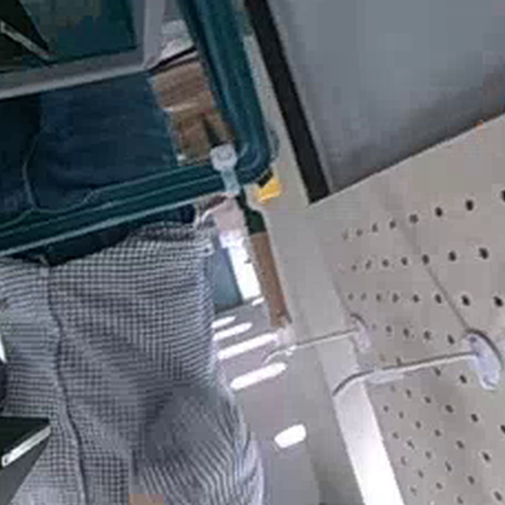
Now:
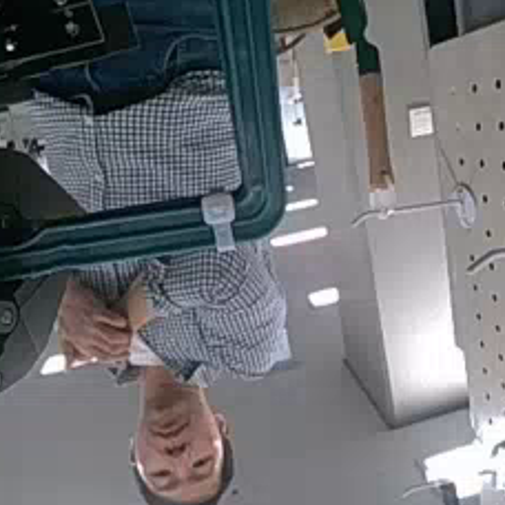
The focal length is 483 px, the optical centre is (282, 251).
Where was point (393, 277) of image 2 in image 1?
[353, 405]
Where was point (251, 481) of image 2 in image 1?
out of view
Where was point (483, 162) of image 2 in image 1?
[364, 296]
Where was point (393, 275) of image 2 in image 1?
[353, 403]
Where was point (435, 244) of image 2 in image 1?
hidden
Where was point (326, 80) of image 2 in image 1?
hidden
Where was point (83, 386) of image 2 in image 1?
out of view
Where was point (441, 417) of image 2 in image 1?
out of view
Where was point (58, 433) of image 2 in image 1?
out of view
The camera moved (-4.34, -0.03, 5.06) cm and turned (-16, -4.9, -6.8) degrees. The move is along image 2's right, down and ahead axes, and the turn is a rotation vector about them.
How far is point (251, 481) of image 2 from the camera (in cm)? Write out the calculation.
Same point in image 1: out of view, so can't triangulate
Estimated depth ≈ 241.7 cm
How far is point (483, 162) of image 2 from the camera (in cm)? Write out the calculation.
Same point in image 1: (364, 296)
Lens distortion: small
Corrected for the turn = (364, 296) rotated by (16, 4.9, 6.8) degrees = (411, 172)
Parallax in x = 411 − 483 = -72 px
Pixels from centre = 411 − 282 = 129 px
Depth = (focal length × move right − pixels from centre × move ahead) ÷ parallax = (483 × (-4.34) − 129 × 5.06) ÷ (-72) = (-2096.22 − 652.74) ÷ (-72) = -2748.96 ÷ (-72) = 38.2 cm
